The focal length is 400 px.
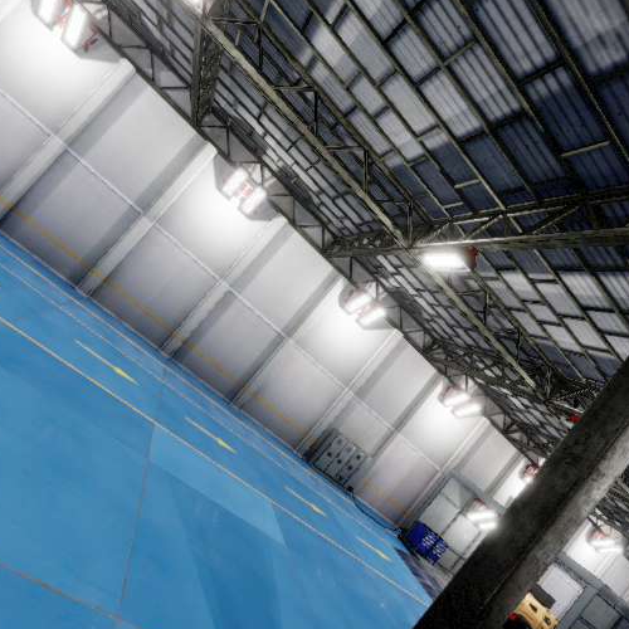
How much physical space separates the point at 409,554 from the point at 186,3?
21917mm

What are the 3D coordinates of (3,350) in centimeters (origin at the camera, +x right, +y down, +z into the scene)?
(-612, 72, 771)

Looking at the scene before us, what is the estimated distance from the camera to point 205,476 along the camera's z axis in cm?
951

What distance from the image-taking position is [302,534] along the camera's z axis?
10859 millimetres

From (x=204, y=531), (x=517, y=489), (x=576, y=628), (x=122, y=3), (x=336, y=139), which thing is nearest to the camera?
(x=204, y=531)

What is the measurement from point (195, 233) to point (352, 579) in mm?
13865

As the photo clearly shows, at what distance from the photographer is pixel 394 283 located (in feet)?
61.9

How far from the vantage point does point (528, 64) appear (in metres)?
6.34

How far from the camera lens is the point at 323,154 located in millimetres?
10676

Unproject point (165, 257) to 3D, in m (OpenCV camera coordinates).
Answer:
(-6.26, -2.36, 16.85)

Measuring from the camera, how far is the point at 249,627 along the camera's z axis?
19.3 feet

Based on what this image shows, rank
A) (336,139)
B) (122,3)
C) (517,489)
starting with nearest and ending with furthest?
(336,139) < (122,3) < (517,489)

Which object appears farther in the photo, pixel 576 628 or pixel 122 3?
pixel 122 3

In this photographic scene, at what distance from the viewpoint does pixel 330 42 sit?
892 cm

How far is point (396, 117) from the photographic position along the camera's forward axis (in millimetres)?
9256

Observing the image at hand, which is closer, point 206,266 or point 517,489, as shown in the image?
point 206,266

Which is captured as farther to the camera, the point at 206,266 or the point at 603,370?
the point at 206,266

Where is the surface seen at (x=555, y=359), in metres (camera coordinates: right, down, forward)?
(8.03, 1.53, 13.62)

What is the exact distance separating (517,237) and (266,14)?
7574 mm

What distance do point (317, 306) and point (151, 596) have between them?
1466 cm

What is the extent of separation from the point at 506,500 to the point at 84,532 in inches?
1009

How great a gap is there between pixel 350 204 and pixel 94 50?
11090 mm

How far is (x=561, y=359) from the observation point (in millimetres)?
13302
